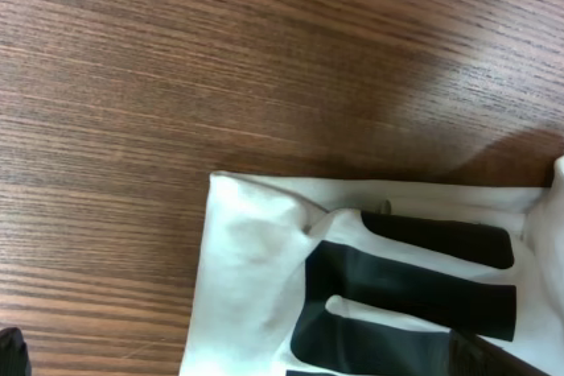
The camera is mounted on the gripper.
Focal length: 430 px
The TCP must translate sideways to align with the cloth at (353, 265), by 0.05 m to the right.
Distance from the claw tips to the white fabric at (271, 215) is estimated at 0.07 m.
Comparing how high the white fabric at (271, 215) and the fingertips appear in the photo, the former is higher.
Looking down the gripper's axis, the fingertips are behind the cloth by 0.07 m.
